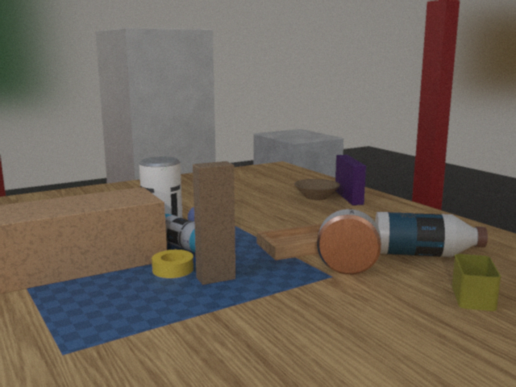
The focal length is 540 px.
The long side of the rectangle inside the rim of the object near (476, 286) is 67 mm.
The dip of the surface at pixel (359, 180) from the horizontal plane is 90°.
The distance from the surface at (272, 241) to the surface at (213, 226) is 144 mm.
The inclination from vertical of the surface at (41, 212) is 90°.
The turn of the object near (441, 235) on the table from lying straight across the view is 7°.
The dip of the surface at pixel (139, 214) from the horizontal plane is 90°.
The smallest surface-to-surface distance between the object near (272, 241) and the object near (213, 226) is 79 mm.
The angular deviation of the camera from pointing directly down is 75°.
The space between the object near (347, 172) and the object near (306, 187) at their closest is 6 mm.
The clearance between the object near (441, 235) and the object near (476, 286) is 72 mm.
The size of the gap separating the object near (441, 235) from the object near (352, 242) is 31 mm.
